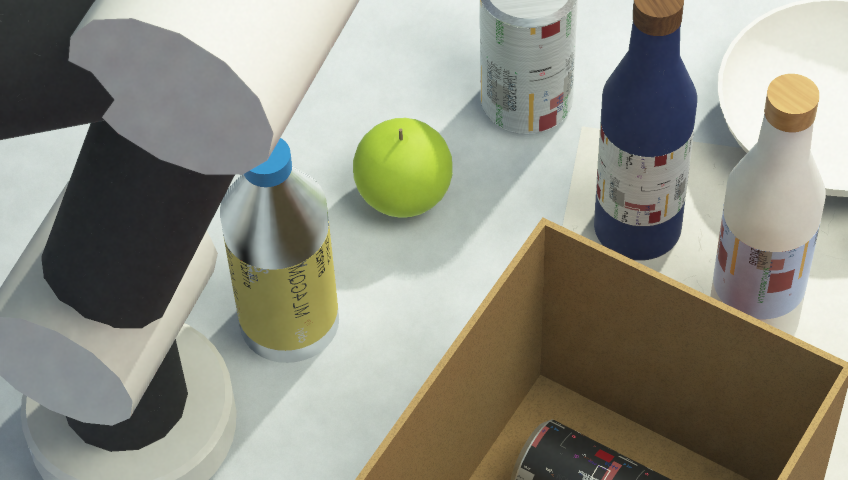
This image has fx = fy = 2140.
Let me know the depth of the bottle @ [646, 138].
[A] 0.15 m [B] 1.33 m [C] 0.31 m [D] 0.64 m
B
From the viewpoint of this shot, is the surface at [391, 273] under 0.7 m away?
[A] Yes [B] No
B
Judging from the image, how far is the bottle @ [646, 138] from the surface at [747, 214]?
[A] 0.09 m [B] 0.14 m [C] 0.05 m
A
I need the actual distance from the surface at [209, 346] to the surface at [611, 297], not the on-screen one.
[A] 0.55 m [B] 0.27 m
B
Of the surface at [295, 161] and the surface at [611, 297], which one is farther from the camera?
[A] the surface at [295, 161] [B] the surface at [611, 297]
A
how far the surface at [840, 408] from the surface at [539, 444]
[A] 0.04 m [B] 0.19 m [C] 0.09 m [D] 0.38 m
B
